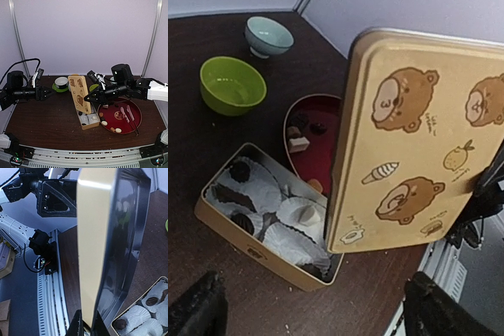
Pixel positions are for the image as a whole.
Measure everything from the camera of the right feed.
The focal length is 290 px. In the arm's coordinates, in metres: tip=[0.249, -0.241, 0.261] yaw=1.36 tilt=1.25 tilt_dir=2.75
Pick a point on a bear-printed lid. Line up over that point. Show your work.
Bear-printed lid: at (429, 141)
Where the gripper would land: (202, 330)
Gap right in the image ≈ 0.068 m
Gap up in the image ≈ 0.089 m
Image right, in the arm's axes = (cos(yaw), sin(yaw)) = (cos(1.36), sin(1.36)) = (0.209, 0.978)
Image up, in the arm's axes = (-sin(yaw), cos(yaw)) = (-0.978, 0.209)
Move = gap right × image right + gap up × image up = 0.068 × (0.209, 0.978) + 0.089 × (-0.978, 0.209) = (-0.073, 0.085) m
New position = tip + move = (0.249, -0.241) + (-0.073, 0.085) = (0.176, -0.156) m
Length of the move = √((-0.073)² + 0.085²) = 0.112 m
Lined up to begin with (within 0.02 m)? 0.112 ≥ 0.02, so no
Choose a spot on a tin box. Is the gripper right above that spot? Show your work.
Tin box: at (222, 225)
Where the gripper would land: (202, 330)
Gap right in the image ≈ -0.003 m
Gap up in the image ≈ 0.121 m
Image right, in the arm's axes = (cos(yaw), sin(yaw)) = (cos(1.36), sin(1.36)) = (0.209, 0.978)
Image up, in the arm's axes = (-sin(yaw), cos(yaw)) = (-0.978, 0.209)
Move = gap right × image right + gap up × image up = -0.003 × (0.209, 0.978) + 0.121 × (-0.978, 0.209) = (-0.119, 0.022) m
New position = tip + move = (0.249, -0.241) + (-0.119, 0.022) = (0.130, -0.219) m
Length of the move = √((-0.119)² + 0.022²) = 0.121 m
Lined up (within 0.02 m)? 0.121 ≥ 0.02, so no
